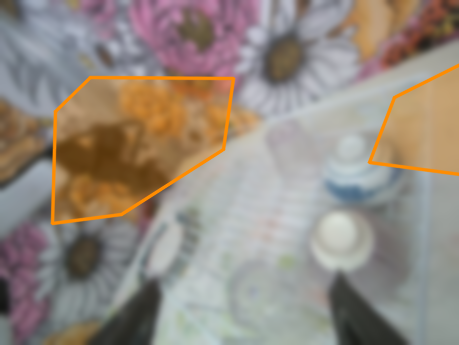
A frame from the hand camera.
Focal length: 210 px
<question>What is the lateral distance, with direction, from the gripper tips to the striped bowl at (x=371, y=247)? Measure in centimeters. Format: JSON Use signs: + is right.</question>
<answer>{"right_cm": 13.6}</answer>
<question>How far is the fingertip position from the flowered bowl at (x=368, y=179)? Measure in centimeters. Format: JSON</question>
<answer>{"value_cm": 23.9}</answer>
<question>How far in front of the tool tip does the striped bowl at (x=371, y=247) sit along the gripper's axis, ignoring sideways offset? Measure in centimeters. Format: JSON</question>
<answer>{"value_cm": 9.9}</answer>
